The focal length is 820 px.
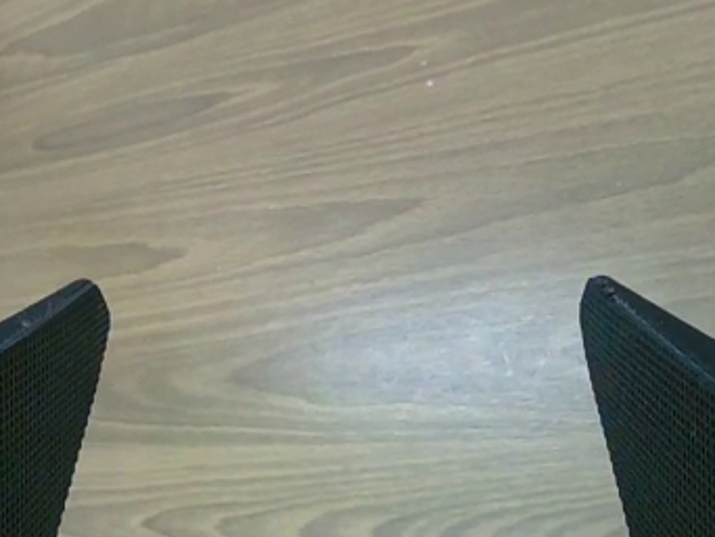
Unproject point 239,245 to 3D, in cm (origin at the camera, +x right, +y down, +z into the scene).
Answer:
(-5.7, -1.2, 40.1)

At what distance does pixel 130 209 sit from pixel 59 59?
0.129 m

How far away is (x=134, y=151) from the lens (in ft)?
1.479

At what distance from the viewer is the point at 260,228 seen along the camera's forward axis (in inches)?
15.57

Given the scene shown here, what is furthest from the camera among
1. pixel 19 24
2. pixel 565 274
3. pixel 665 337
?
pixel 19 24

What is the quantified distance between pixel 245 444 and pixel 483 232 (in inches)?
5.70

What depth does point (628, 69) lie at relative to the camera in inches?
12.32

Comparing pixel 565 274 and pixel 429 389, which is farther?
pixel 429 389

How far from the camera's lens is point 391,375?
346 millimetres

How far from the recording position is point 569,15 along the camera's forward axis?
32.9 cm

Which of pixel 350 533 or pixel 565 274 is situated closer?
pixel 565 274

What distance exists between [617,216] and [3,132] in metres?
0.391

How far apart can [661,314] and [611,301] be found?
1.1 cm

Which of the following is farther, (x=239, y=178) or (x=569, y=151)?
(x=239, y=178)

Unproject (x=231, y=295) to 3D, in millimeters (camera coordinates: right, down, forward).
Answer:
(-60, 13, 398)

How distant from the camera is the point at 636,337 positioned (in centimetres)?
12.0

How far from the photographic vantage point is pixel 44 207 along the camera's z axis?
1.581ft

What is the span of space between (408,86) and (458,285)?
0.095 meters

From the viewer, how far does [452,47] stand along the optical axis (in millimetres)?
356

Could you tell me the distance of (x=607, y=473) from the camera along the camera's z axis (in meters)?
0.295

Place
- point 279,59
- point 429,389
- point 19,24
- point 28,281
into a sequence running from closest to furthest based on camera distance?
point 429,389, point 279,59, point 28,281, point 19,24

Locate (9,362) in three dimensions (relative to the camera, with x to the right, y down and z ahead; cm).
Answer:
(-4.7, 1.3, 11.3)

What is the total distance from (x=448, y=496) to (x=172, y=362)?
6.19 inches
